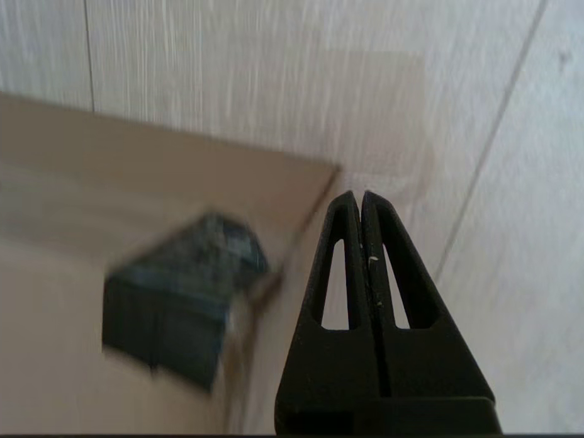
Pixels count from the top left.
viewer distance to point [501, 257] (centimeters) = 19.7
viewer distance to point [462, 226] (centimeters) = 19.6
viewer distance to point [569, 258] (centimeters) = 18.7
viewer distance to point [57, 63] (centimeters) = 22.2
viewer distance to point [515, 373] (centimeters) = 22.5
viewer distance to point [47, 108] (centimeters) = 23.1
